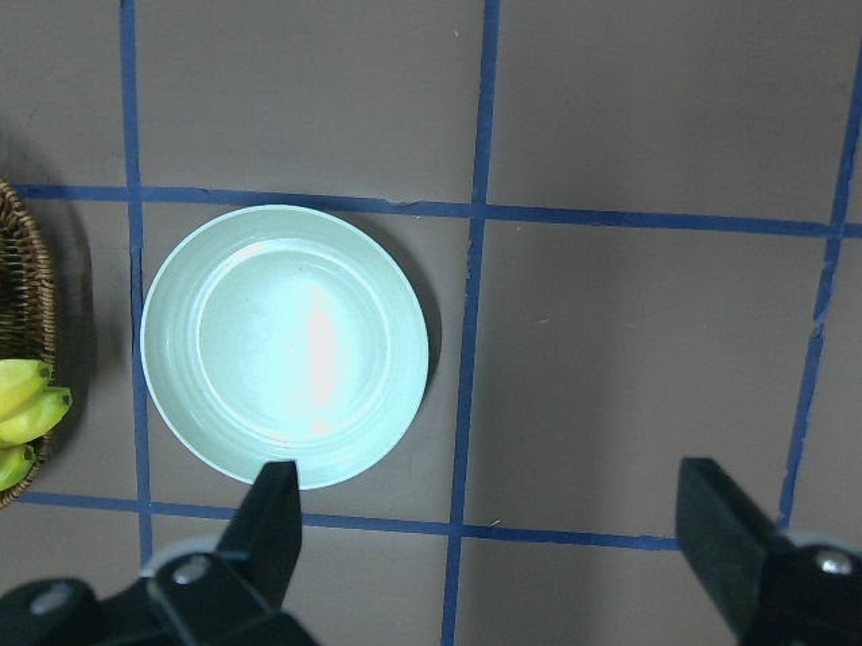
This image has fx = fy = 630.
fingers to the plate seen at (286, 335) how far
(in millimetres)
308
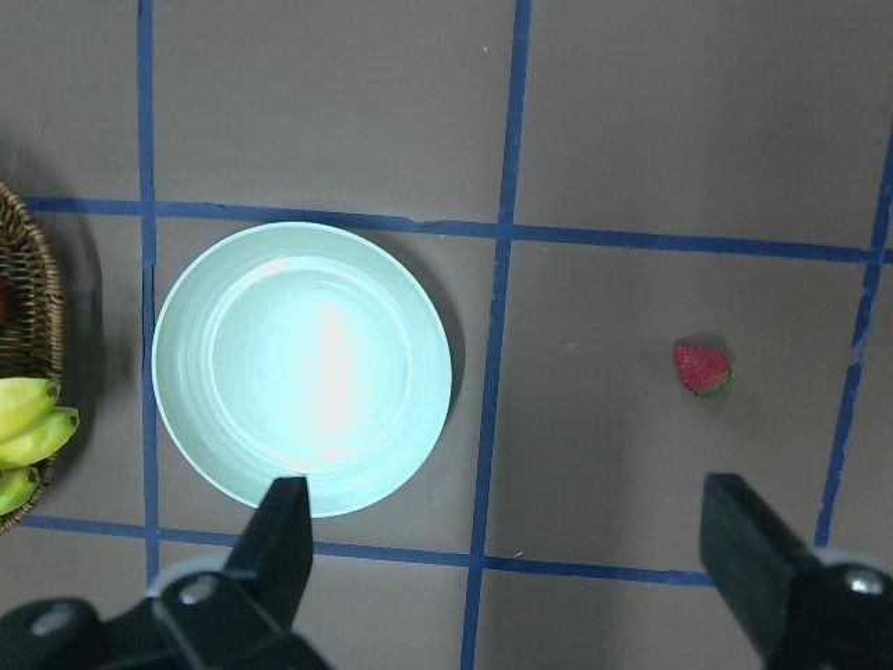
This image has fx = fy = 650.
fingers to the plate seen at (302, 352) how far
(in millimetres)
305
